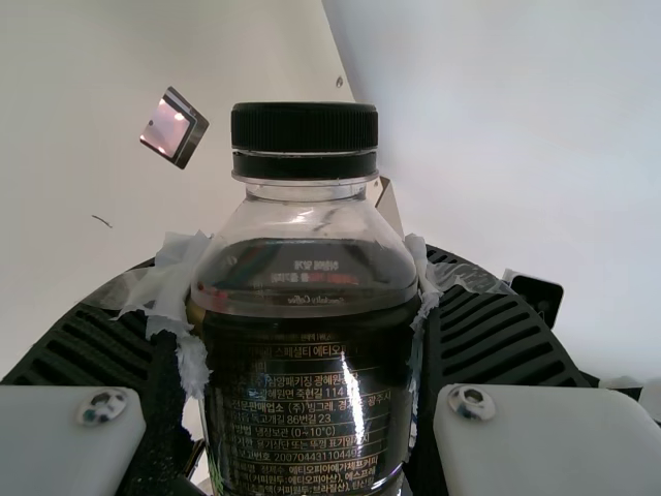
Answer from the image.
how far away is the surface at column 72, row 365 from the camera in this shot
Answer:
8cm
Quick check: how far is the surface at column 542, row 253 from the surface at column 636, row 206?
Answer:
27cm
Estimate the camera's range to the surface at column 461, row 367.
Answer:
8cm
How much farther away does the surface at column 185, row 118 sit than the surface at column 366, row 311?
Answer:
26cm
how far the surface at column 72, row 365 from the surface at column 461, row 367
Answer:
8cm
